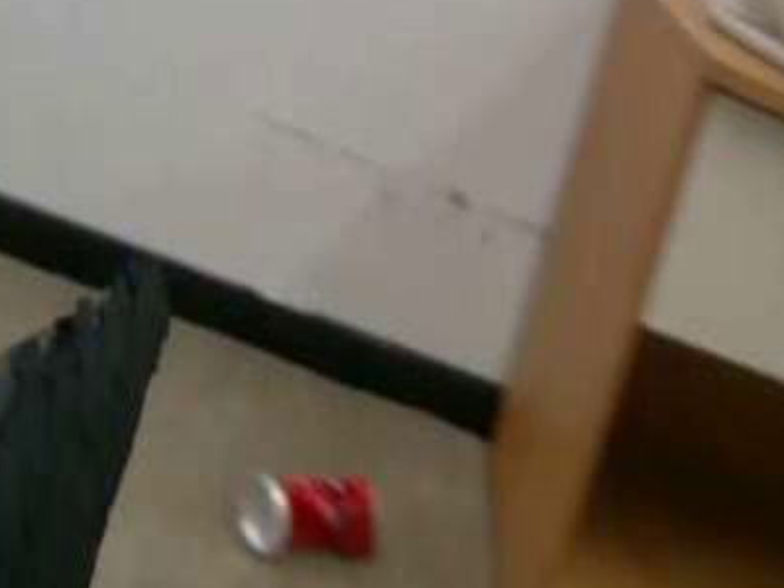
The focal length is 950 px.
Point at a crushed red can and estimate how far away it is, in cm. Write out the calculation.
Pixel: (287, 514)
Opposite edges: (236, 517), (376, 517)
Apparent size = 376 - 236 = 140 px
Physical size ≈ 12.5 cm
Depth = focal length · physical size / apparent size = 950 · 12.5 / 140 = 84.8 cm
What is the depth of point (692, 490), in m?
1.056
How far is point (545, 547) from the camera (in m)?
0.832
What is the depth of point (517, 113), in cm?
102.4
